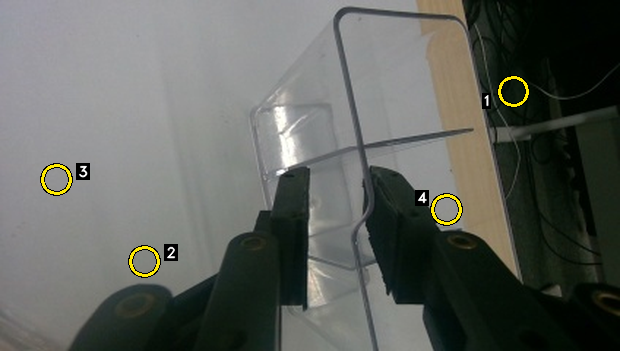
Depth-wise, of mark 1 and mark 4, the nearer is mark 4.
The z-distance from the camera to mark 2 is 6.1 in.
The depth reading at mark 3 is 5.6 in.
